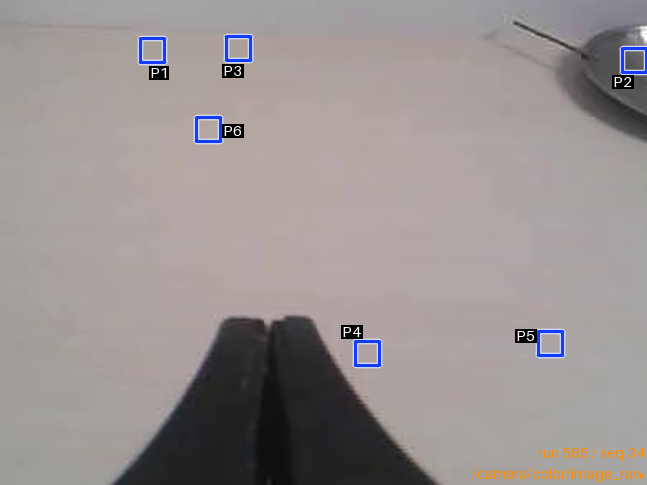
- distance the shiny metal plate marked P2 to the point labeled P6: 0.35 meters
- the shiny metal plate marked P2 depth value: 0.65 meters
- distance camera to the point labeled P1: 0.62 meters
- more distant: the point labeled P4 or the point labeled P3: the point labeled P3
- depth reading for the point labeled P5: 0.40 meters
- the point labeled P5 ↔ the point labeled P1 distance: 0.38 meters
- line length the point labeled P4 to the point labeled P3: 0.33 meters
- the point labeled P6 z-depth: 0.53 meters
